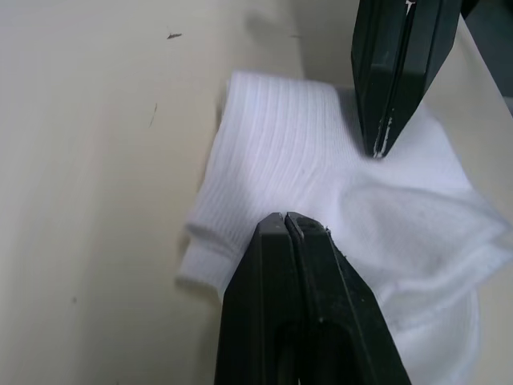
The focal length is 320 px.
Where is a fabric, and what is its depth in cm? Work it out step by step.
Position in the image: (405, 216)
Opposite edges: (206, 168), (493, 271)
Size in pixels = √((493 - 206)² + (271 - 168)²) = 305 px
Real size ≈ 9.3 cm
Depth = focal length · real size / size in pixels = 320 · 9.3 / 305 = 9.8 cm
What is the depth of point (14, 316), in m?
0.10
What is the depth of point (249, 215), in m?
0.09
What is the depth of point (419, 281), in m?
0.09
